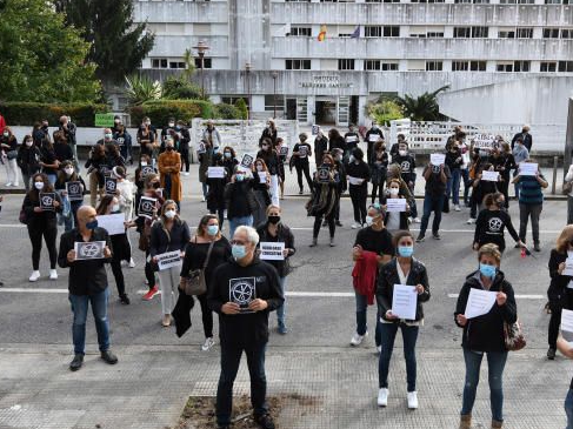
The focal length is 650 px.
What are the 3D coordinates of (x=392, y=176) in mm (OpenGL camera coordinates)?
(2066, 735, -12434)

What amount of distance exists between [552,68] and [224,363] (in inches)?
2307

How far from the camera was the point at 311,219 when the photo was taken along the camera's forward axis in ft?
51.2

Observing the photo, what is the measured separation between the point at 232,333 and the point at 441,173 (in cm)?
762

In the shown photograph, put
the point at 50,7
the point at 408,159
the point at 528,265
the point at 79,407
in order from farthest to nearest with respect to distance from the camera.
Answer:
the point at 50,7 → the point at 408,159 → the point at 528,265 → the point at 79,407

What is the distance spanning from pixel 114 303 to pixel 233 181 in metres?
2.80

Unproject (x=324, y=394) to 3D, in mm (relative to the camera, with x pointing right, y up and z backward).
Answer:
(408, -1900, -6892)

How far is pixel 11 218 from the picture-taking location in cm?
1590

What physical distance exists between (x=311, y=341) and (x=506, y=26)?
54.0 metres

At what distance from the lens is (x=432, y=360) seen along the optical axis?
7.69 m

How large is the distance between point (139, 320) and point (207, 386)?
2487 millimetres

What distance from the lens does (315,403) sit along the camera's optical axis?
669 centimetres

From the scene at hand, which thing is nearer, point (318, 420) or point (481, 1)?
point (318, 420)

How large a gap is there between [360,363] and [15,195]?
46.8 feet

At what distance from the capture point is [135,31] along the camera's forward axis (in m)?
51.0

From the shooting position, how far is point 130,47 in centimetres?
5129

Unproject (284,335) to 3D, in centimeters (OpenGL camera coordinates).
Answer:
(-2, -159, -861)

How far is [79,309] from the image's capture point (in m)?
7.62

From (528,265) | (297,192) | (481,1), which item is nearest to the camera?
(528,265)

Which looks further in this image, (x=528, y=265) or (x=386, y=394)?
(x=528, y=265)

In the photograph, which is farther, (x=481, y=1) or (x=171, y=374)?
(x=481, y=1)

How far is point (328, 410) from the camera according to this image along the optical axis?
257 inches

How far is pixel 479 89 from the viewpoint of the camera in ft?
101
